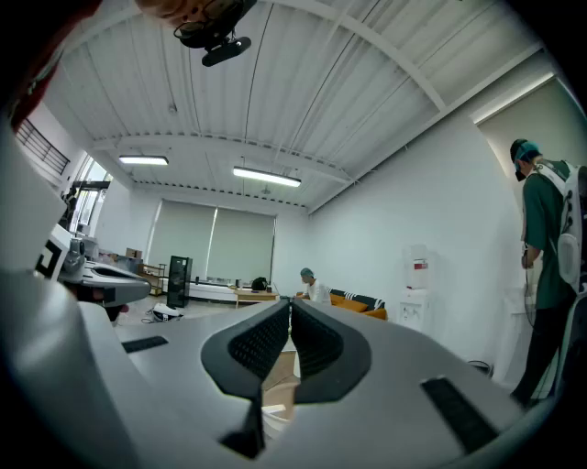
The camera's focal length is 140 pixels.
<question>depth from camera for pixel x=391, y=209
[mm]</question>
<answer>1698</answer>
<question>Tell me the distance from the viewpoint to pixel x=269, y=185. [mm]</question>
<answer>3042</answer>
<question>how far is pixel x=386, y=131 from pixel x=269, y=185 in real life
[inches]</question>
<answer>96.7</answer>
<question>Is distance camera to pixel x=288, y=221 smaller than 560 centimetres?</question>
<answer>yes</answer>
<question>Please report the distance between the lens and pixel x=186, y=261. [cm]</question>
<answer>233.8</answer>
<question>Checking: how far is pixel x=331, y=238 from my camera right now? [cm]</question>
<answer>298.6</answer>
